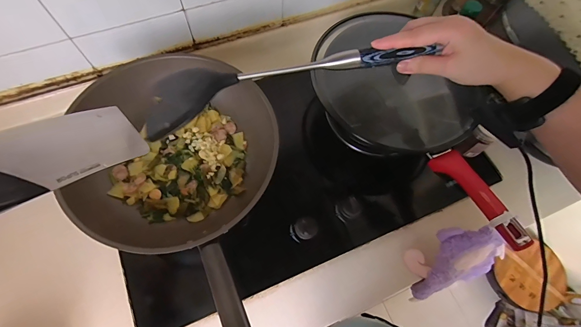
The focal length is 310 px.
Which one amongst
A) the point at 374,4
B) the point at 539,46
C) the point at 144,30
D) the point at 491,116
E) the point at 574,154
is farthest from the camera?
the point at 374,4

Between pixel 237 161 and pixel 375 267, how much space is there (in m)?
0.32

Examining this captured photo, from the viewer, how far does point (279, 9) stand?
2.184ft

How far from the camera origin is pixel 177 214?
19.74 inches

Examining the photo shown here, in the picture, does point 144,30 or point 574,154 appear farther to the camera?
point 144,30

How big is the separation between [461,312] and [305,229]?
1.17 metres

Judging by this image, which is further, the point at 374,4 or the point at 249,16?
the point at 374,4

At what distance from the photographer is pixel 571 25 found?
0.47 meters

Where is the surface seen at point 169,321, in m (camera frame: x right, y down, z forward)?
(-0.319, 0.418, 0.808)

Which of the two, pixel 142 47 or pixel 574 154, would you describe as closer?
pixel 574 154

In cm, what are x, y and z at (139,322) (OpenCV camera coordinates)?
(-38.0, 40.2, 77.3)

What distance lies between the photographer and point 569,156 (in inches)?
13.36

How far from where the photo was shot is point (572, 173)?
34.8 cm

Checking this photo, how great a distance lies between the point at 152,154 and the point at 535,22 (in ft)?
2.25

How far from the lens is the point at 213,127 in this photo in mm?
572

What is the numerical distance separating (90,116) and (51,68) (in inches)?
12.36

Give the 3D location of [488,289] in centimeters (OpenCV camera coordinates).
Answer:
(84.0, 53.5, 130.2)

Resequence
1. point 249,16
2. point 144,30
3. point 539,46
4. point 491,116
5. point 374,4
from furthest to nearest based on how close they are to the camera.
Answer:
point 374,4 → point 249,16 → point 144,30 → point 539,46 → point 491,116

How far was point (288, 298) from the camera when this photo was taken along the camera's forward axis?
534mm

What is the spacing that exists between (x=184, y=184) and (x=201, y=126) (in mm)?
115

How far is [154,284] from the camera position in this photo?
80.2 centimetres

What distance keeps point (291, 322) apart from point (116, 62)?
60.4 cm

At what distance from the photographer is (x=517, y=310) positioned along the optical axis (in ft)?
4.27
